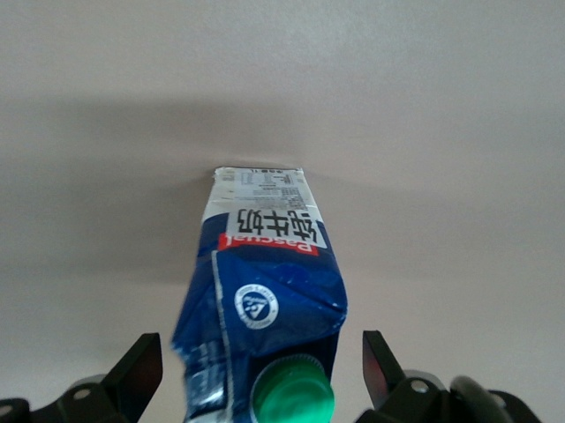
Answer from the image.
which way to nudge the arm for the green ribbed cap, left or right right
